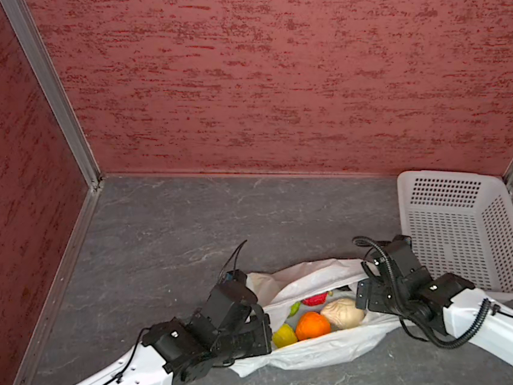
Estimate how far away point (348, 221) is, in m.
1.149
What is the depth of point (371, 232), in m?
1.131
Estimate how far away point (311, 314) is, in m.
0.904
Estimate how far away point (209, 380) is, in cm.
87.8
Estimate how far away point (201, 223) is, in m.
1.138
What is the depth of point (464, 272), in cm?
103.5
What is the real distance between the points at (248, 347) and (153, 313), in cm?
35.4
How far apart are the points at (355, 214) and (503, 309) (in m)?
0.619
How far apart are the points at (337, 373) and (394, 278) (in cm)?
31.3
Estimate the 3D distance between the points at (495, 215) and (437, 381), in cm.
44.7
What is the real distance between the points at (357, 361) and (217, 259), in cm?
41.3
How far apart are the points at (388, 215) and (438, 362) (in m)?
0.399
